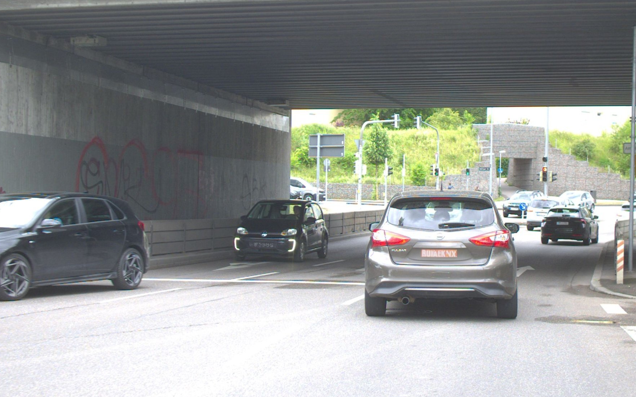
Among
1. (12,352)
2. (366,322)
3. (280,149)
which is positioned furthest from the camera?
(280,149)

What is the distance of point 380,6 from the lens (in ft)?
74.4

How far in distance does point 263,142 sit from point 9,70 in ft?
58.7

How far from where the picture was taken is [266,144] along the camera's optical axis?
42.6 metres

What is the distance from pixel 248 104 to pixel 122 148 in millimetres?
10750

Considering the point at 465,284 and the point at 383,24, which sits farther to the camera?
the point at 383,24

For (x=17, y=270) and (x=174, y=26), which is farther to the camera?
(x=174, y=26)

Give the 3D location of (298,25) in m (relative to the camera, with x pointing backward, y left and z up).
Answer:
(-25.30, 0.40, 3.54)

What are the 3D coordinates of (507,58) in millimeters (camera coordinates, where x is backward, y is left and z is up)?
(-29971, -4610, 3382)

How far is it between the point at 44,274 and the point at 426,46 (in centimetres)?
1385

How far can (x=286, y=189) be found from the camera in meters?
45.2

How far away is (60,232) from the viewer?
1683cm

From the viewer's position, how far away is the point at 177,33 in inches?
1046

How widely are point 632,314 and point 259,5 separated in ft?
33.1

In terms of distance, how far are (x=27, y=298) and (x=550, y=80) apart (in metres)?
21.7

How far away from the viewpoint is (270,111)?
142 ft

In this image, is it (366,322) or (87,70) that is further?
(87,70)

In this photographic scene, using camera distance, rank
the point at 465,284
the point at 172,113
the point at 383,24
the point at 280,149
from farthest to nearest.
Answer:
the point at 280,149 > the point at 172,113 > the point at 383,24 > the point at 465,284

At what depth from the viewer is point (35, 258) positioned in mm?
16256

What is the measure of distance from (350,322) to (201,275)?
32.4 feet

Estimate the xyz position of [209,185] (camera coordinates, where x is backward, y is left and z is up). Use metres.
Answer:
(-36.92, 3.26, 0.40)

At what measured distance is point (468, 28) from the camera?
997 inches

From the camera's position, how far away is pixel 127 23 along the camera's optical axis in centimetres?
2505
